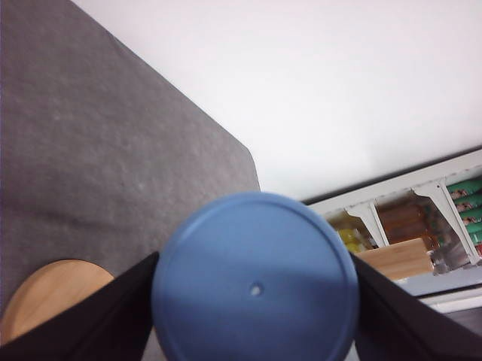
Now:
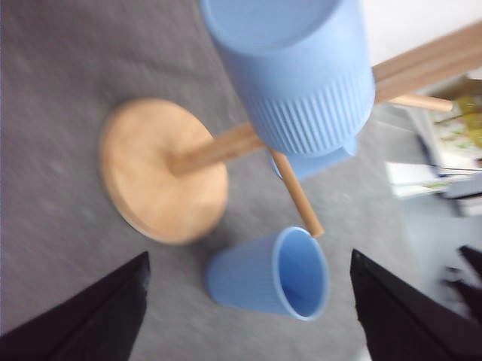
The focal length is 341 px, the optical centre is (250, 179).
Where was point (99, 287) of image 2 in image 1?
on the gripper
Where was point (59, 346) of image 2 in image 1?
on the gripper
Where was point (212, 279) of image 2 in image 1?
out of view
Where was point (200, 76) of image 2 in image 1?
[120, 230]
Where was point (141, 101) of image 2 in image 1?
[58, 266]
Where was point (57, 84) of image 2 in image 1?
out of view
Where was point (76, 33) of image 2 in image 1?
[3, 200]
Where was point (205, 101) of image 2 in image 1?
[121, 256]
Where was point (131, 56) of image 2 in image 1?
[55, 218]
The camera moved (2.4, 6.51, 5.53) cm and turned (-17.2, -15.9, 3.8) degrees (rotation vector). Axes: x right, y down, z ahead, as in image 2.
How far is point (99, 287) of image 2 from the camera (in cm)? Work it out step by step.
In image 1: it moves with the camera, so can't triangulate
Depth by eye ~ 9.7 cm
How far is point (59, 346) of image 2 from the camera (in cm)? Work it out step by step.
In image 1: it moves with the camera, so can't triangulate
Depth by eye ~ 7.2 cm
